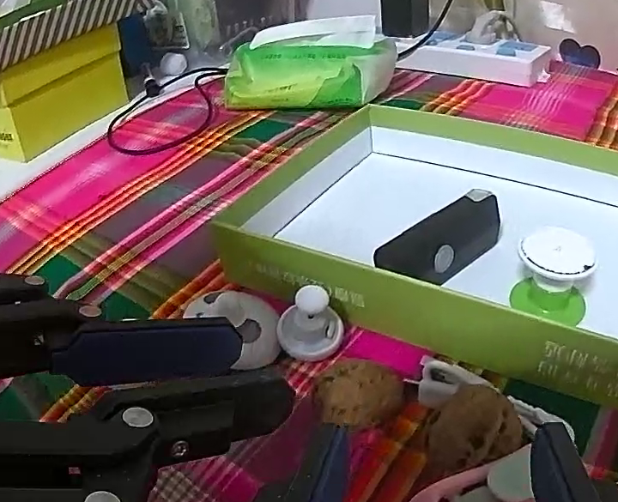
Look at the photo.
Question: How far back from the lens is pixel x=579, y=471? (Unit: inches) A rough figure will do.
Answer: 3

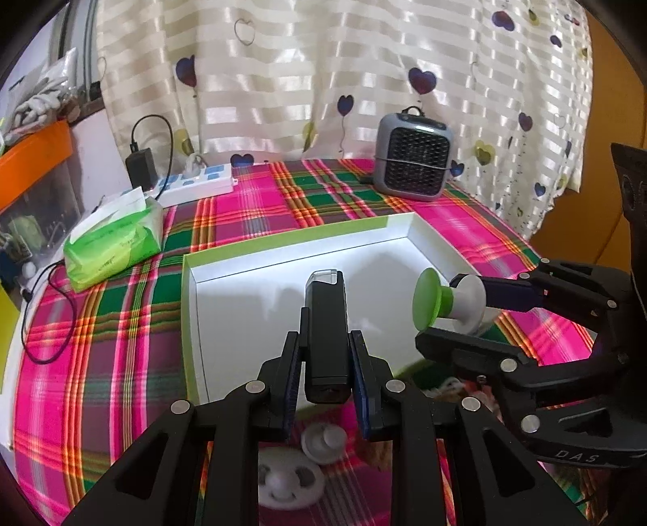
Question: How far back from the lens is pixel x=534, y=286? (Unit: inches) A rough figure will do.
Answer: 4

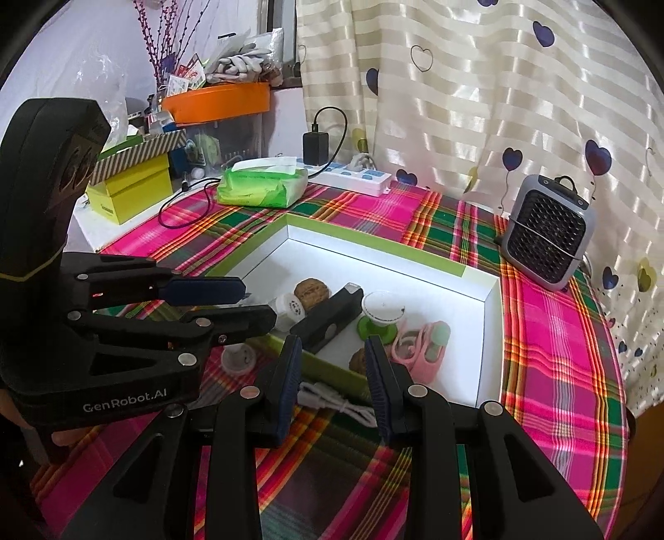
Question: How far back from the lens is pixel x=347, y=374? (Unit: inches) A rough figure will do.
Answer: 6

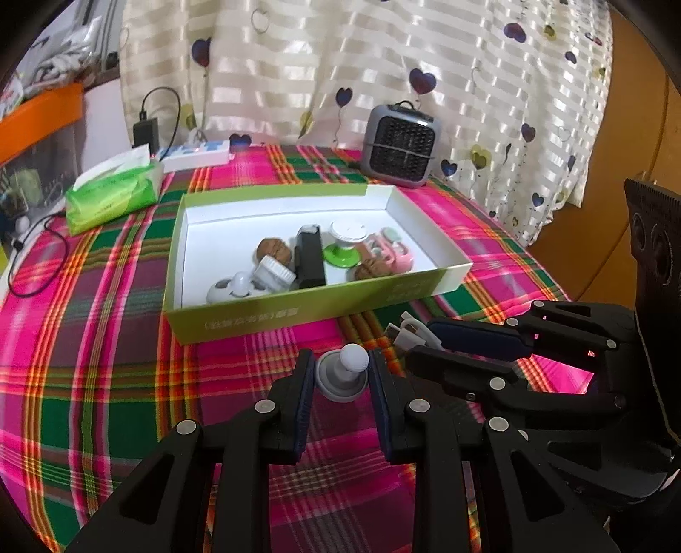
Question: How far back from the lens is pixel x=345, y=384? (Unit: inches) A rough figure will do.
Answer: 4

